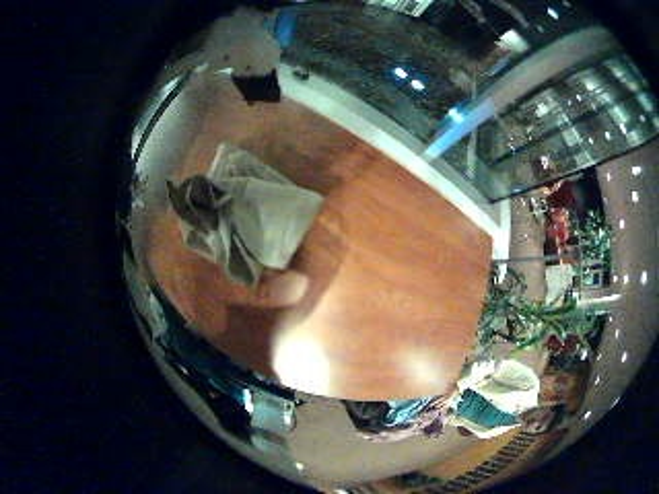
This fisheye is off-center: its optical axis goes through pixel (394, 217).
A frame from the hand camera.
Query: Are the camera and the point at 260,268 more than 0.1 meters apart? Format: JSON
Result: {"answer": true}
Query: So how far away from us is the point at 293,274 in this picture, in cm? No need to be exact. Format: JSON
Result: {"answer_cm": 25}
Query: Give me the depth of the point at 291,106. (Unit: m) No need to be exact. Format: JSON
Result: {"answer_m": 0.31}
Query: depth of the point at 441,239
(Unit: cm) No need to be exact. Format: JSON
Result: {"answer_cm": 43}
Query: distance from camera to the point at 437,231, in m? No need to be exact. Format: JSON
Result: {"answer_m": 0.43}
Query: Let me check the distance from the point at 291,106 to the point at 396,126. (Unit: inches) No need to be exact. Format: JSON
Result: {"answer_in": 25}
